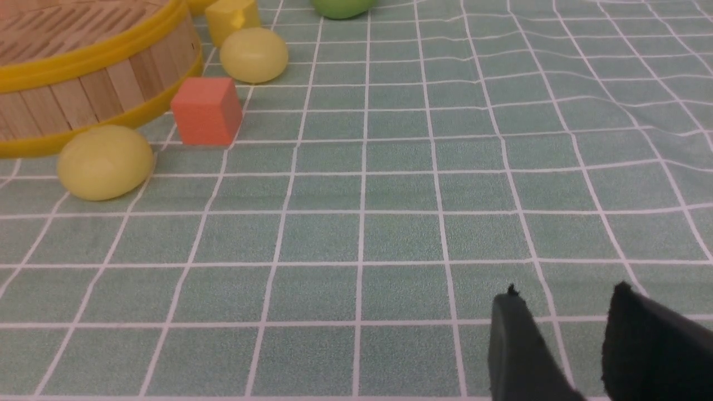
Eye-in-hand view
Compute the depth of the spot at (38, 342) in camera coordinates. about 10.1 inches
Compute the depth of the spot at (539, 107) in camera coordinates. about 14.6 inches
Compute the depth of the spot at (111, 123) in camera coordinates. about 14.7 inches
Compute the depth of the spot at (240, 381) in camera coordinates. about 9.2 inches
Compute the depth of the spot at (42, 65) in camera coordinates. about 13.0 inches
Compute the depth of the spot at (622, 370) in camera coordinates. about 4.3 inches
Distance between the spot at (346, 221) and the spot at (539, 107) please about 6.9 inches
